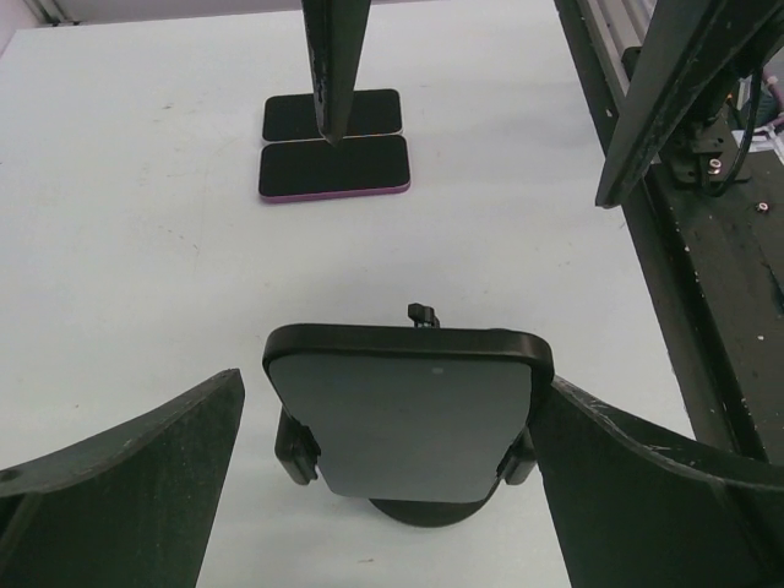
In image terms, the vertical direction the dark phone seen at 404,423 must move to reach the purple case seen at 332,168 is up.
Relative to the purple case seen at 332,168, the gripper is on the right.
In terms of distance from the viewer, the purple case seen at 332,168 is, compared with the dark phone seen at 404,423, farther.
